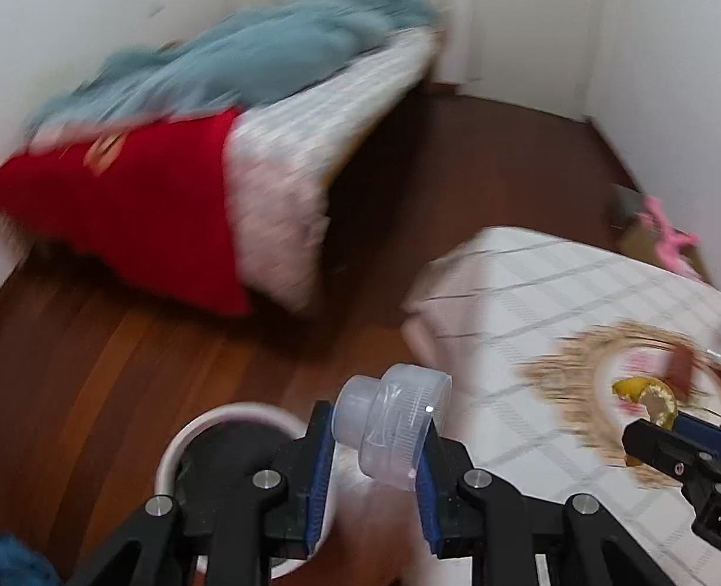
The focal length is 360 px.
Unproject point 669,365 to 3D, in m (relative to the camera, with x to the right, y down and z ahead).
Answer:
(0.374, 0.081, 0.308)

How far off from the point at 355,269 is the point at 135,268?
634 millimetres

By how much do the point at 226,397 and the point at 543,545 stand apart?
830 mm

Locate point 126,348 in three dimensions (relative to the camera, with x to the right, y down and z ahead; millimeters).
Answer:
(-682, 149, 874)

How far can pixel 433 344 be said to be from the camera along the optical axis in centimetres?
53.2

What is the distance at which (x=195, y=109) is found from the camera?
0.614 metres

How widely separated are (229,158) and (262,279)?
25.4cm

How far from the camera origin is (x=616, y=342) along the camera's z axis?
344 mm

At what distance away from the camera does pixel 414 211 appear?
4.023ft

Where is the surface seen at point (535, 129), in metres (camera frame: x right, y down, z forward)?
(1.046, -1.005, 1.824)

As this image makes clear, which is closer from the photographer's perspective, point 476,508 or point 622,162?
point 476,508

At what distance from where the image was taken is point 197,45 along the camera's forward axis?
3.807 feet

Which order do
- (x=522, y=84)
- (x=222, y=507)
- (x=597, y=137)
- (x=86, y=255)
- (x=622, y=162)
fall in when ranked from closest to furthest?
(x=222, y=507)
(x=86, y=255)
(x=622, y=162)
(x=597, y=137)
(x=522, y=84)

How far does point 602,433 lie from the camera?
275mm

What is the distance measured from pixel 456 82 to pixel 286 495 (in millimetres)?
2680

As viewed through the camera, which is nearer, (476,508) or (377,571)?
(476,508)

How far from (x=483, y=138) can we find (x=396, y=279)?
1155 mm

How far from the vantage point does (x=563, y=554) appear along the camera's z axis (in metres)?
0.054

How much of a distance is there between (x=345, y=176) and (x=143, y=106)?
881 mm

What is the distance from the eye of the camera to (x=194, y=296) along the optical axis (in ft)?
2.761

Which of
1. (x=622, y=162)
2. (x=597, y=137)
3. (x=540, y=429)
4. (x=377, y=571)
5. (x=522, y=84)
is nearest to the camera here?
(x=540, y=429)

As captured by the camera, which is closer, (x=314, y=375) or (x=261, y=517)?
(x=261, y=517)

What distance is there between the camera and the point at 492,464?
0.269 meters
